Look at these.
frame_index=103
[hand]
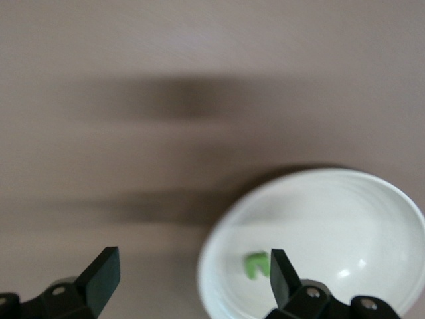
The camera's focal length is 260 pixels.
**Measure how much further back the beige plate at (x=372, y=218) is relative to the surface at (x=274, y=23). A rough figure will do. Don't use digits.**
Forty-eight millimetres

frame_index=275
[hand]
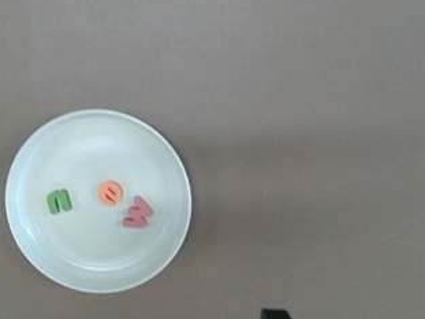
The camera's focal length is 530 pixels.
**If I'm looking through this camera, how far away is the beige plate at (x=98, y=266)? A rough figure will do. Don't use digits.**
Five hundred eighty-one millimetres

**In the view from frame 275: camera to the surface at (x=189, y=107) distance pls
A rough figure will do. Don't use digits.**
Five hundred sixty-six millimetres

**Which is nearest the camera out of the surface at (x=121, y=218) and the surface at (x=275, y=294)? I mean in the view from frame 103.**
The surface at (x=275, y=294)

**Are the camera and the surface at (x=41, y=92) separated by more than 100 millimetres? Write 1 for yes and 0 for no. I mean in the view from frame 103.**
1

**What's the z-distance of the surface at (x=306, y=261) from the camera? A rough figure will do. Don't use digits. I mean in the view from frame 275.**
Six hundred four millimetres

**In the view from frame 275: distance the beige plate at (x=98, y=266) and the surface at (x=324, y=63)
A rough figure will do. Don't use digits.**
Three hundred twenty-six millimetres

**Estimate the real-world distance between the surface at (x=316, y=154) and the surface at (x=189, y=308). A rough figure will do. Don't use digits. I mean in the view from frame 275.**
Two hundred twenty-one millimetres

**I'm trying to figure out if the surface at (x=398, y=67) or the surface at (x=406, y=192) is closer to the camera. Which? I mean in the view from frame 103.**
The surface at (x=398, y=67)

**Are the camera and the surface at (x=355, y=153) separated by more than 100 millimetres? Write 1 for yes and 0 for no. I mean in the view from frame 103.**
1

